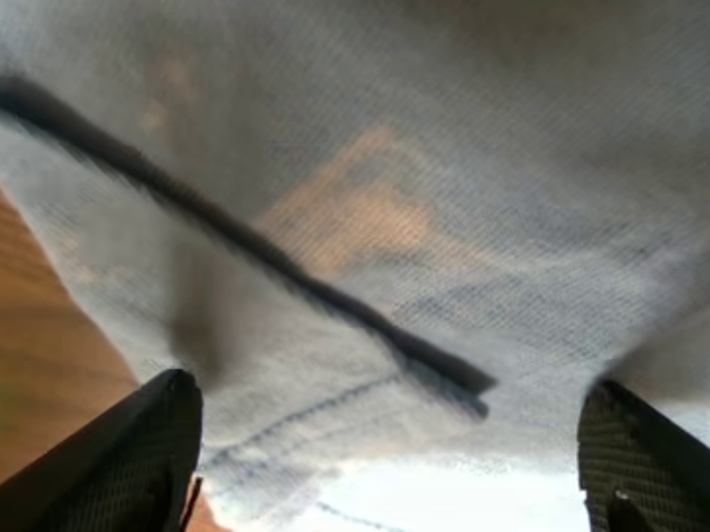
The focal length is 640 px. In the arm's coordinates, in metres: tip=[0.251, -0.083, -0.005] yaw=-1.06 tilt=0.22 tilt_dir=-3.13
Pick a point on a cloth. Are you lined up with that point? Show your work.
Cloth: at (467, 118)
Going straight down, the gripper lands at: (390, 388)
Error right in the picture ≈ 0.008 m
Error up in the picture ≈ 0.048 m
Picture right, in the arm's axes = (cos(yaw), sin(yaw)) = (cos(-1.06), sin(-1.06)) = (0.489, -0.872)
Picture up, in the arm's axes = (-sin(yaw), cos(yaw)) = (0.872, 0.489)
Move = error right × picture right + error up × picture up = 0.008 × (0.489, -0.872) + 0.048 × (0.872, 0.489) = (0.046, 0.016) m
New position = tip + move = (0.251, -0.083) + (0.046, 0.016) = (0.297, -0.067) m
Length of the move = √(0.046² + 0.016²) = 0.049 m
Lined up (within 0.02 m)? 0.049 ≥ 0.02, so no
